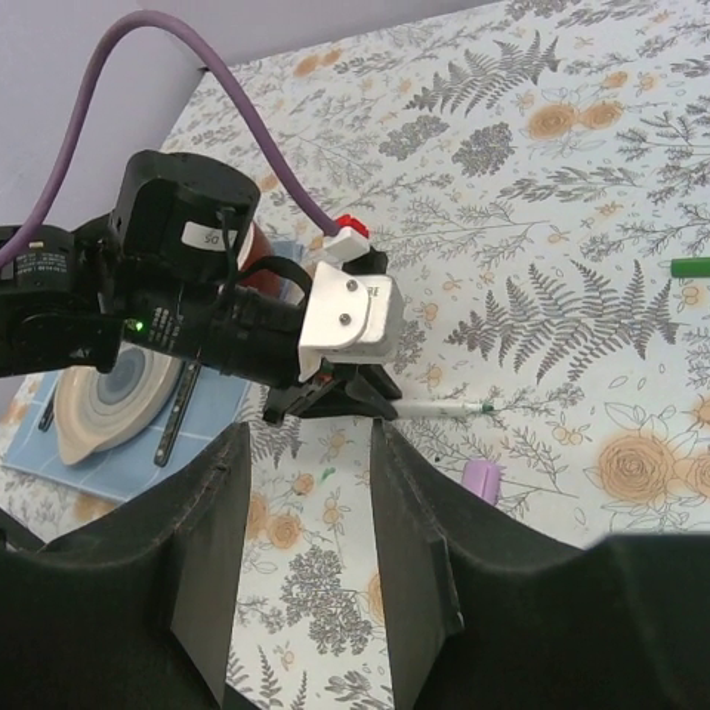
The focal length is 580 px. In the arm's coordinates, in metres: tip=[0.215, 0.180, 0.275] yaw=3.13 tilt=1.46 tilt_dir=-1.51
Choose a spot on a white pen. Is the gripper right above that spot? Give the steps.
White pen: pixel (408, 407)
Going straight down, the gripper lands at: (551, 601)
Error right in the image ~ -0.074 m
Error up in the image ~ 0.144 m
Image right, in the arm's axes = (cos(yaw), sin(yaw)) = (cos(3.13), sin(3.13)) = (-1.000, 0.012)
Image up, in the arm's axes = (-sin(yaw), cos(yaw)) = (-0.012, -1.000)
Move = error right * image right + error up * image up = -0.074 * (-1.000, 0.012) + 0.144 * (-0.012, -1.000) = (0.072, -0.145) m
New position = tip + move = (0.215, 0.180) + (0.072, -0.145) = (0.287, 0.035) m
Length of the move = sqrt(0.072**2 + (-0.145)**2) = 0.162 m
Lined up (within 0.02 m)? 0.162 >= 0.02, so no
